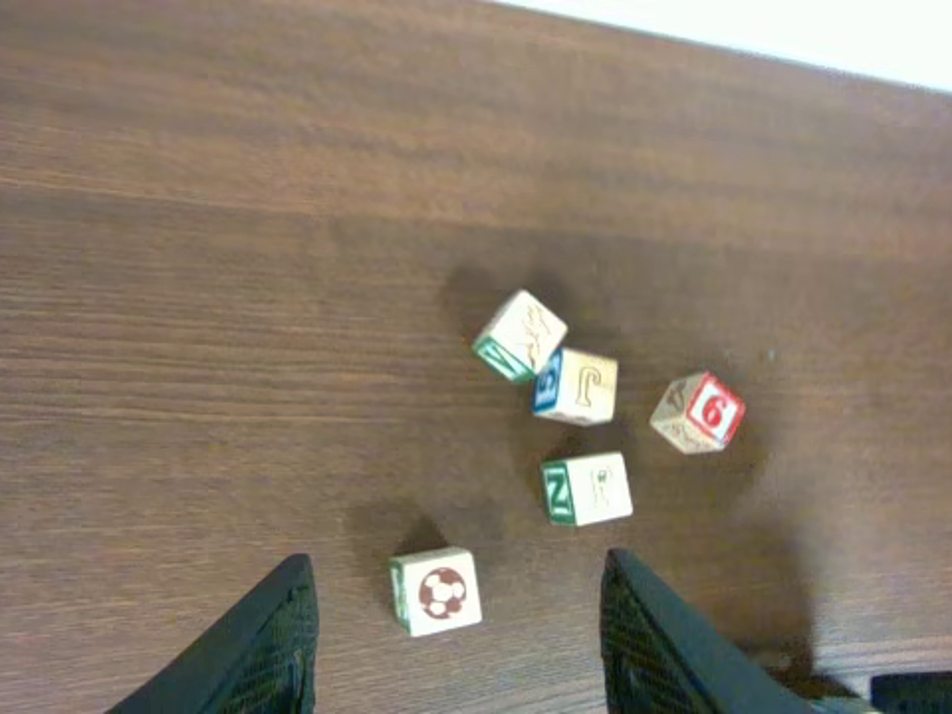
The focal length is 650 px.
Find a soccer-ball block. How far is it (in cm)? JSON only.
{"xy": [433, 576], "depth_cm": 27.2}
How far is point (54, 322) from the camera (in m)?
0.278
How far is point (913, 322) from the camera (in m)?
0.438
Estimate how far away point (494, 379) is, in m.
0.334
